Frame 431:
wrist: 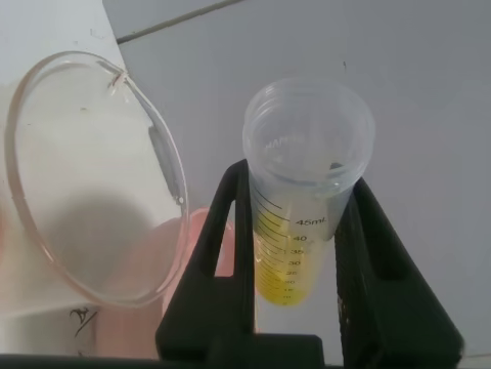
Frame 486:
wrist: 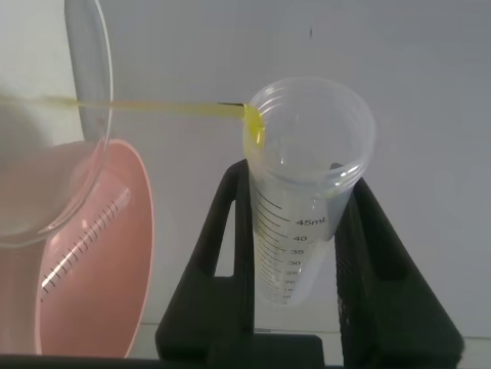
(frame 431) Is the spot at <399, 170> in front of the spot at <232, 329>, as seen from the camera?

no

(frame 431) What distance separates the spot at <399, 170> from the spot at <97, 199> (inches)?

10.0

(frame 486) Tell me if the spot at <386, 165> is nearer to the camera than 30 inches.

yes

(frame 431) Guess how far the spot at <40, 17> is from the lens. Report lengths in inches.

9.0

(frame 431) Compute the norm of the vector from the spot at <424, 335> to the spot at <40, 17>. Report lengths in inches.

10.9

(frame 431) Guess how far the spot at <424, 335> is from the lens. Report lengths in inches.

2.5

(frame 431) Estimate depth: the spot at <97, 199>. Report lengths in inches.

9.5

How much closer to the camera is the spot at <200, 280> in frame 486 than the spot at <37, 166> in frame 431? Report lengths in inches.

4.8

